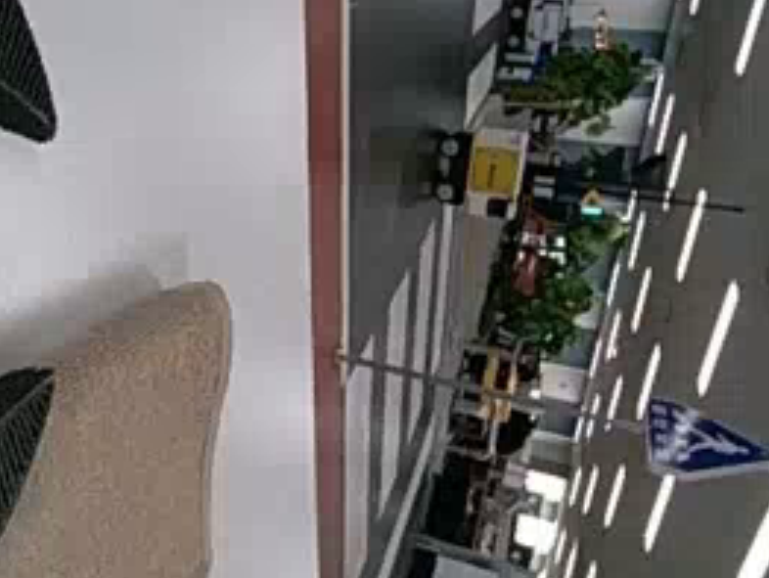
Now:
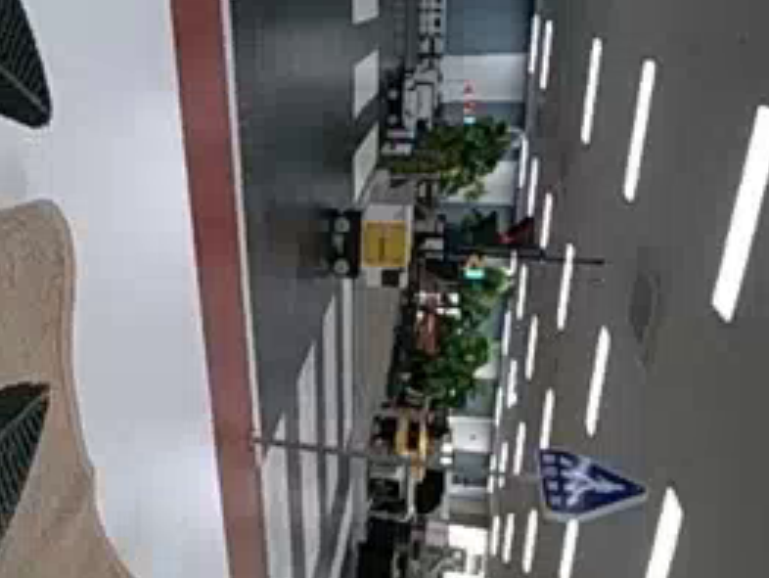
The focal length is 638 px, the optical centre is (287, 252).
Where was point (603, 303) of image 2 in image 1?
[735, 255]
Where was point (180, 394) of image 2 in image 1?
[276, 217]
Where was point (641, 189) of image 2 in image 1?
out of view
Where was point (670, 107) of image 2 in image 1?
out of view
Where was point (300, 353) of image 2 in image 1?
[395, 275]
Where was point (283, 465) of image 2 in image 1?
[368, 385]
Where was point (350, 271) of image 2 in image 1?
[454, 197]
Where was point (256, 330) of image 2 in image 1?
[352, 246]
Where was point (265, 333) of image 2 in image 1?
[361, 250]
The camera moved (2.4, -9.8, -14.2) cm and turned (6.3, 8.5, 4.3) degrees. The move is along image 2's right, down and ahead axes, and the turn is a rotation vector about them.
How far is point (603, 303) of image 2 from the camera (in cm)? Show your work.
In image 1: (735, 255)
Lens distortion: small
With the camera's turn undone = (735, 255) rotated by (-6.3, -8.5, -4.3) degrees = (609, 295)
Parallax in y = 295 − 303 = -8 px, too small to triangulate
Depth by eye ≈ 671.6 cm
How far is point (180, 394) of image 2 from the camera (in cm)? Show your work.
In image 1: (276, 217)
Lens distortion: small
With the camera's turn undone = (276, 217) rotated by (-6.3, -8.5, -4.3) degrees = (180, 292)
Parallax in y = 292 − 394 = -102 px
Pixels from centre = 292 − 252 = 40 px
Depth = (focal length × move down − pixels from centre × move ahead) ÷ parallax = (638 × (-9.8) − 40 × (-14.2)) ÷ (-102) = (-6252.4 − (-568)) ÷ (-102) = -5684.4 ÷ (-102) = 55.7 cm
